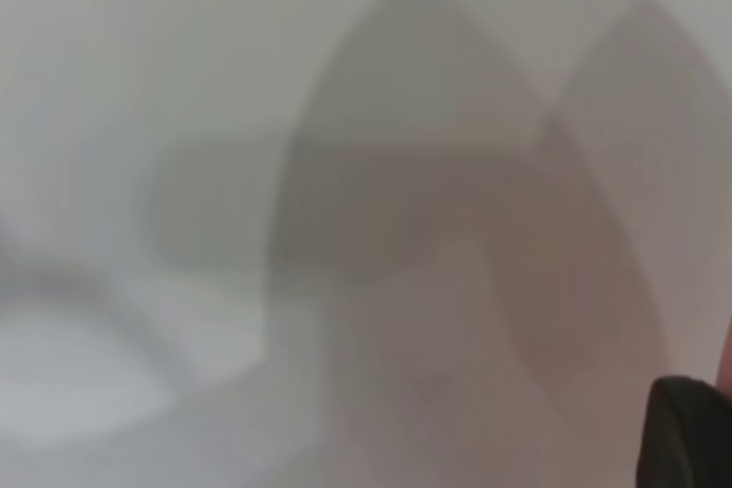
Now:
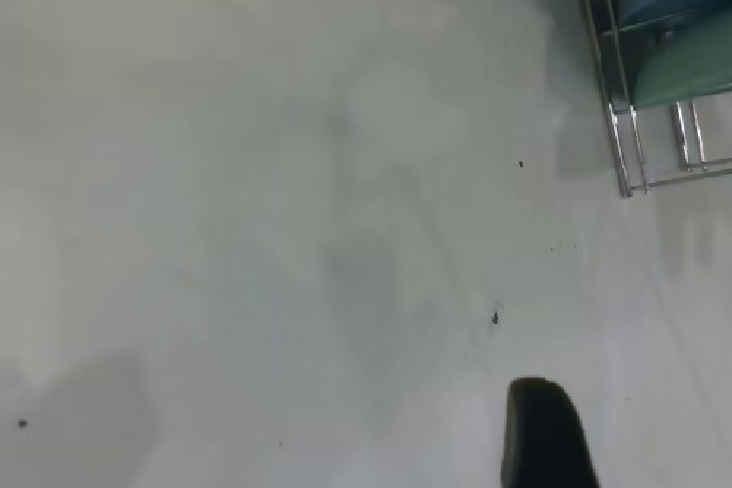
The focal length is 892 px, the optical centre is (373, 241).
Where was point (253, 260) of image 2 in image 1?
[635, 276]
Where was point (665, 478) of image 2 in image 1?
out of view
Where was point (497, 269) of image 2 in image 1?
out of view
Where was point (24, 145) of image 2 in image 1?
[475, 126]
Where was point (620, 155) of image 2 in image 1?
out of view
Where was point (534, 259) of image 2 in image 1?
out of view
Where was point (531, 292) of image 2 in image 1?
out of view
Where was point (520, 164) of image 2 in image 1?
out of view
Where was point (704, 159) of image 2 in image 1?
out of view
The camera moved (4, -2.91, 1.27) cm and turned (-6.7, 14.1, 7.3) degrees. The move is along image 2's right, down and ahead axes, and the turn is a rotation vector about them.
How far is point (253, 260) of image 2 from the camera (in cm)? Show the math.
In image 1: (635, 276)
Lens distortion: small
With the camera's turn undone = (635, 276) rotated by (6.7, -14.1, -7.3) degrees = (405, 153)
Disparity in x = 405 - 253 = 152 px
Pixels from centre = 405 - 373 = 32 px
Depth = (focal length × move right - pixels from centre × move ahead) / disparity = (892 × 4 - 32 × 1.27) / 152 = (3568 - 40.64) / 152 = 3527.36 / 152 = 23.2 cm
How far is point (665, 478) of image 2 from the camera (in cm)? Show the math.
In image 1: out of view, so can't triangulate
Depth by eye ≈ 44.2 cm
